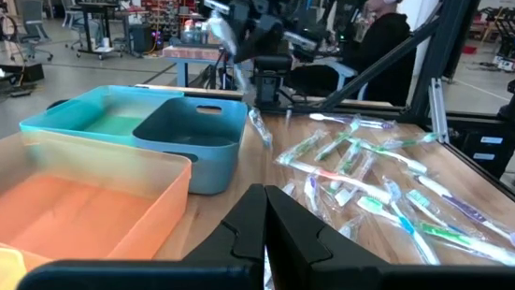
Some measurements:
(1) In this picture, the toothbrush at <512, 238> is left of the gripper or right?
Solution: right
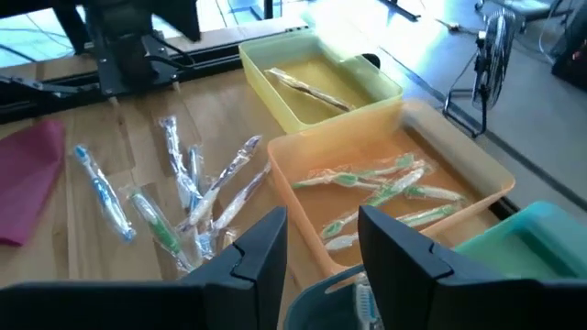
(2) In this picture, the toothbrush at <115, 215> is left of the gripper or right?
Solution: left
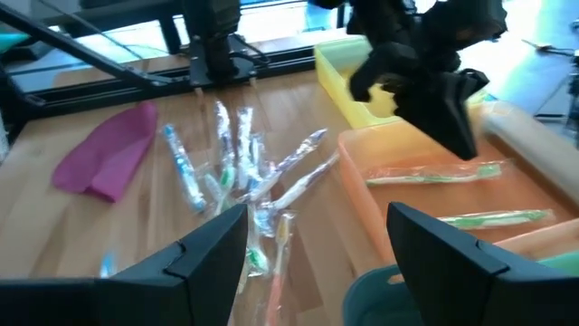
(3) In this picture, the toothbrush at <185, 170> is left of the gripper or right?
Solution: left
